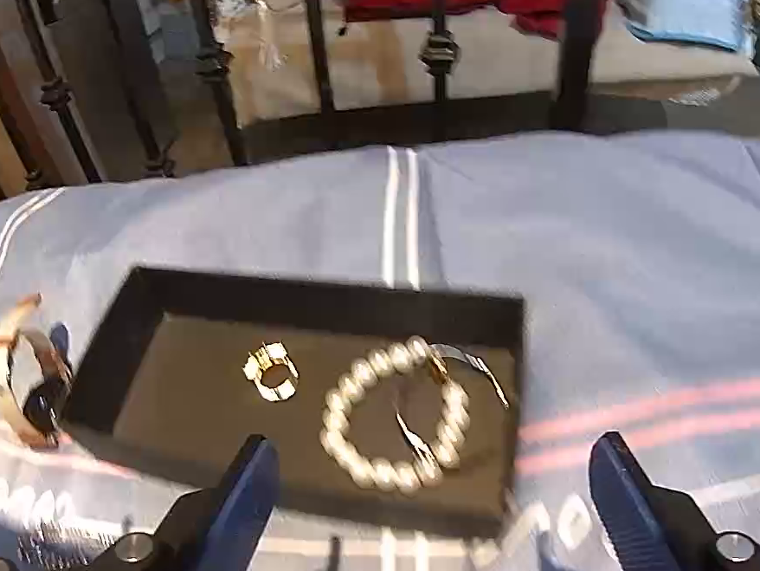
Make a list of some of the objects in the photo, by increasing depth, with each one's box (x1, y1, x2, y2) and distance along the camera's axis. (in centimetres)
pearl bracelet: [321, 337, 469, 495]; 21.1 cm
black tray: [61, 268, 524, 538]; 24.3 cm
gold ring: [243, 342, 299, 402]; 24.7 cm

